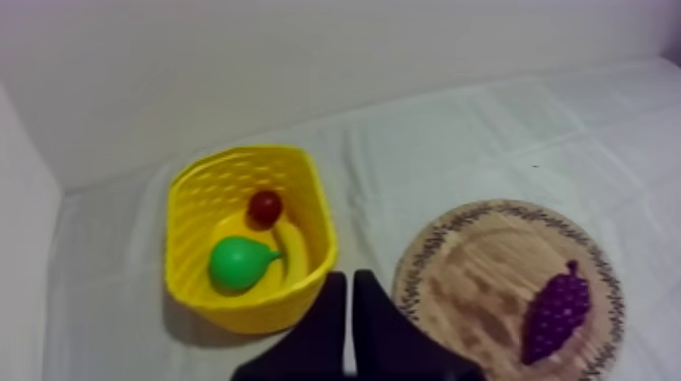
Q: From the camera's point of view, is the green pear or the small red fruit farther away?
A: The more distant is the small red fruit.
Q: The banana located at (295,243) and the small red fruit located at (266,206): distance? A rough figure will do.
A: Around 67 mm, point to point.
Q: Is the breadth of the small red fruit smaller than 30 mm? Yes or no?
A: No
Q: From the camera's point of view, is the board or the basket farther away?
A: The board sits farther back.
